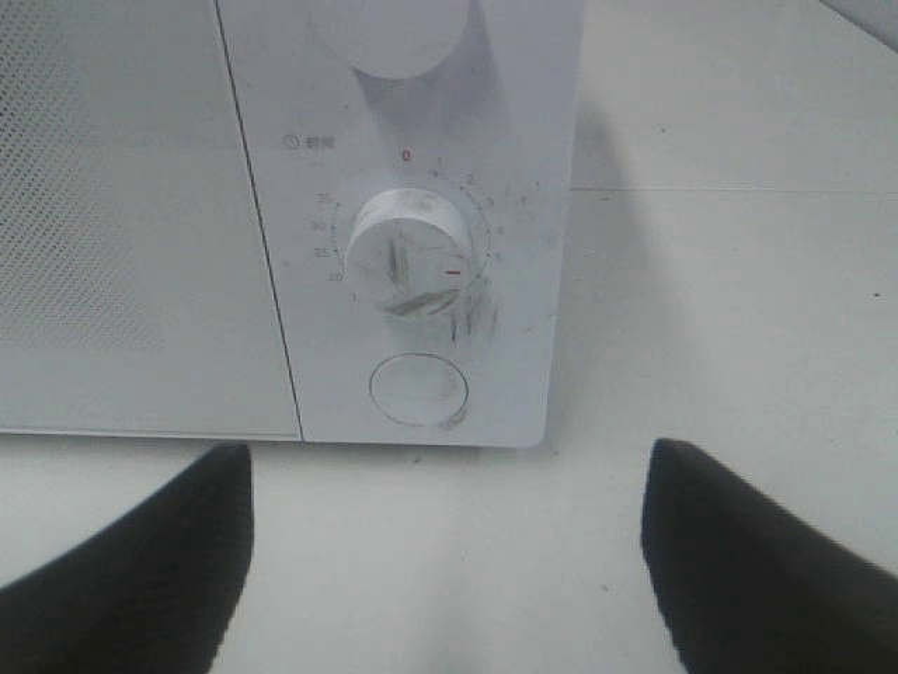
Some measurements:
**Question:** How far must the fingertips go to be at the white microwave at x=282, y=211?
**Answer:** 5 in

